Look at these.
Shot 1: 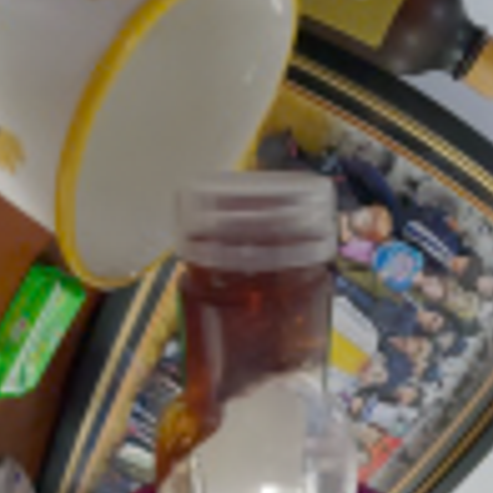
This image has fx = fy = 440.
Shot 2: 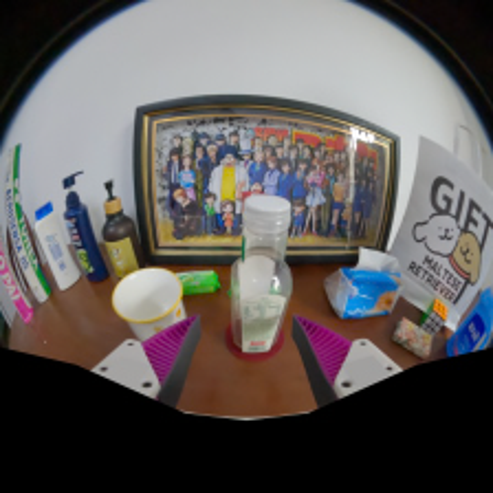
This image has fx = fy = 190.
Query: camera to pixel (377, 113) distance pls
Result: 32.4 centimetres
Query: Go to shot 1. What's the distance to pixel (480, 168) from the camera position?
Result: 26.5 centimetres
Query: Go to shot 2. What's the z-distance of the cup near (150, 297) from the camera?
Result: 25.3 centimetres
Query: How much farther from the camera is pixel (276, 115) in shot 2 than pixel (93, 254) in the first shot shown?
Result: 20.2 centimetres
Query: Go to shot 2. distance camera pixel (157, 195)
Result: 34.8 centimetres
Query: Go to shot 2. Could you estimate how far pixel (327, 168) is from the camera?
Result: 34.9 centimetres
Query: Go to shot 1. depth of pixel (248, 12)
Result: 11.5 centimetres
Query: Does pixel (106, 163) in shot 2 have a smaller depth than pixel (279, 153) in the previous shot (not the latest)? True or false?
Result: false
